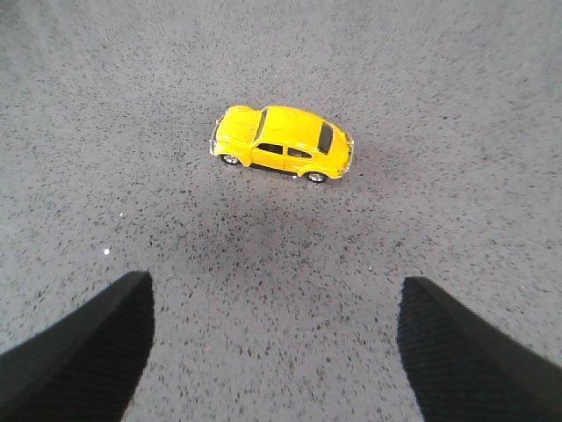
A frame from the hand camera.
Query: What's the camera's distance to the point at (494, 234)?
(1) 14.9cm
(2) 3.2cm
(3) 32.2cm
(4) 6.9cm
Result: (3)
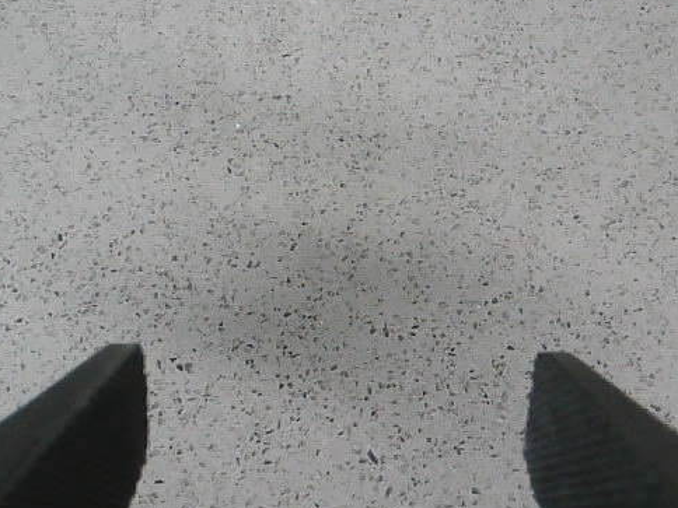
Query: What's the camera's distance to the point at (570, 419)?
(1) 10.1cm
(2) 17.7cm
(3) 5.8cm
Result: (1)
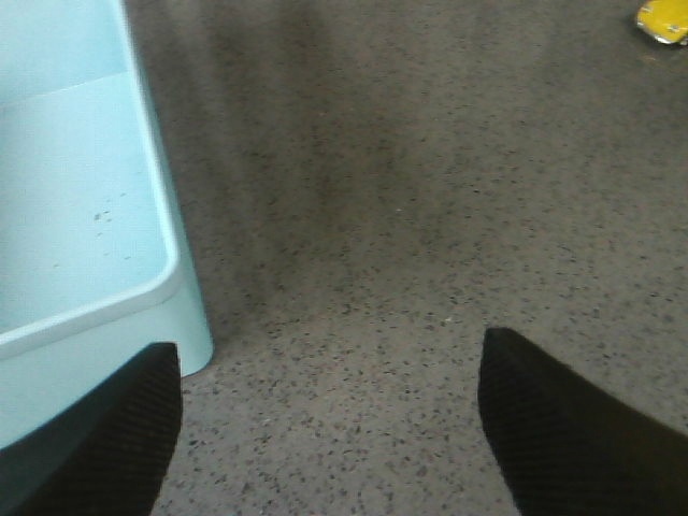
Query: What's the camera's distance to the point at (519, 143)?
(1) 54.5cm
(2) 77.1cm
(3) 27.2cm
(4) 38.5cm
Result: (4)
